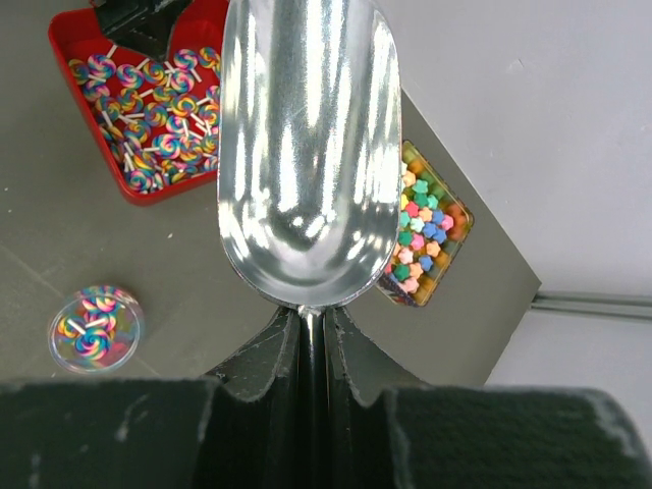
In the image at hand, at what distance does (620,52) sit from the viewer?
1.313 ft

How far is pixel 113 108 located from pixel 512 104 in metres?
0.481

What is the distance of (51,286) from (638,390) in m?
0.719

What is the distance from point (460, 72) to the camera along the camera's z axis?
53.3 centimetres

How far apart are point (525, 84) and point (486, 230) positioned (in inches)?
10.22

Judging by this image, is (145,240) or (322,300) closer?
(322,300)

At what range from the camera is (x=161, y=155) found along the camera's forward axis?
0.439 metres

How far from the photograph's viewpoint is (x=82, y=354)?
0.360 metres

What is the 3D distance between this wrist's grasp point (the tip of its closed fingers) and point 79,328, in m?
0.309

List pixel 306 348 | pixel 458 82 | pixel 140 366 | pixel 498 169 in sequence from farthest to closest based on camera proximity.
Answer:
pixel 498 169 > pixel 458 82 > pixel 140 366 > pixel 306 348

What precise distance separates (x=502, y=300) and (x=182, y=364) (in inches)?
20.73

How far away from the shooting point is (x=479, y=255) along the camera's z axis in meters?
0.668

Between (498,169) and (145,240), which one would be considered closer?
(145,240)

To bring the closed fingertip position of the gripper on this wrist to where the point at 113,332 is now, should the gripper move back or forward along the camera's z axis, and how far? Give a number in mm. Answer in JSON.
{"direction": "forward", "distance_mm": 233}

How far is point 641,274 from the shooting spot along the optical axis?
580 mm

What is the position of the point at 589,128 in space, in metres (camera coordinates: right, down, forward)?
(0.317, -0.143, 0.476)

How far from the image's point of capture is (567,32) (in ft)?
1.366

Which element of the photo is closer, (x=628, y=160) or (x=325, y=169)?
(x=325, y=169)

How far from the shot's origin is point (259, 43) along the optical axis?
119 mm

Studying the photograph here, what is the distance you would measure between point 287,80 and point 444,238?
0.529m

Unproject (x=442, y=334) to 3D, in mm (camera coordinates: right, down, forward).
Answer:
(182, 136, 623)

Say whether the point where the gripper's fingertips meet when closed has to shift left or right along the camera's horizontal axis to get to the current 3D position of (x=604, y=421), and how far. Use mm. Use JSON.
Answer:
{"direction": "right", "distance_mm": 26}

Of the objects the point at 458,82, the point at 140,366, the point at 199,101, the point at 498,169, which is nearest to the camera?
the point at 140,366

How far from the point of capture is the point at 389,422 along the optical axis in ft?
0.126

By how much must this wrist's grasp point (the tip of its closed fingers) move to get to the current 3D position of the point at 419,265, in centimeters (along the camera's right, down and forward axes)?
(14.1, 0.6, 43.8)

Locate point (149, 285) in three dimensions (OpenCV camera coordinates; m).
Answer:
(-0.195, 0.042, 0.438)

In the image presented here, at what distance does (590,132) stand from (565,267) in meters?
0.272
